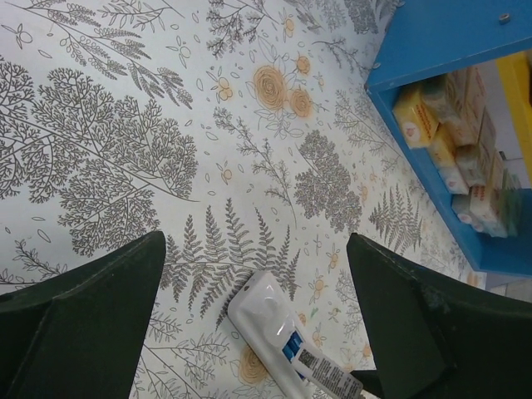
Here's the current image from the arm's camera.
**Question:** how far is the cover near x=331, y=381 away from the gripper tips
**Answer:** 16.6 centimetres

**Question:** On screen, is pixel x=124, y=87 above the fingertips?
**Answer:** yes

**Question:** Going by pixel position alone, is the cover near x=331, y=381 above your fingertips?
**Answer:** no

